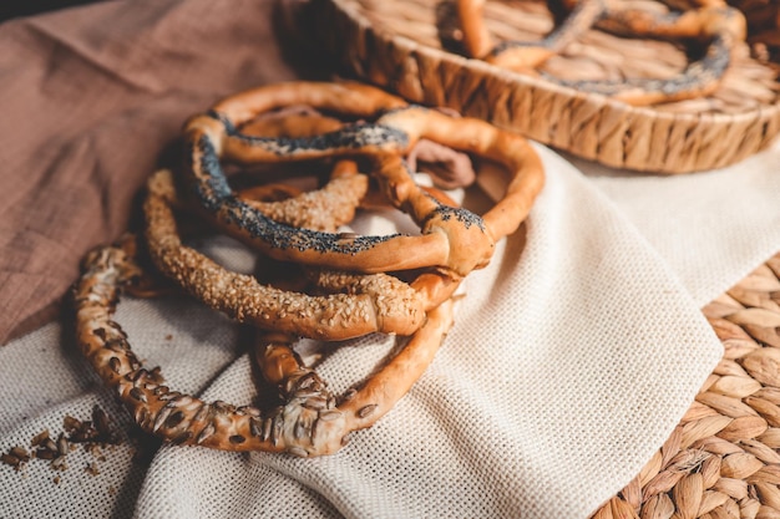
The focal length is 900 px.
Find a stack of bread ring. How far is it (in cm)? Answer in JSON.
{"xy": [305, 250], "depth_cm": 35.0}
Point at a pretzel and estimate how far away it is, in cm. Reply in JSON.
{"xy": [223, 418], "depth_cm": 33.4}
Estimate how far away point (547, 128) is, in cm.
42.6
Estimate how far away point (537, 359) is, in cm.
37.3
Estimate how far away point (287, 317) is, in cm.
33.9
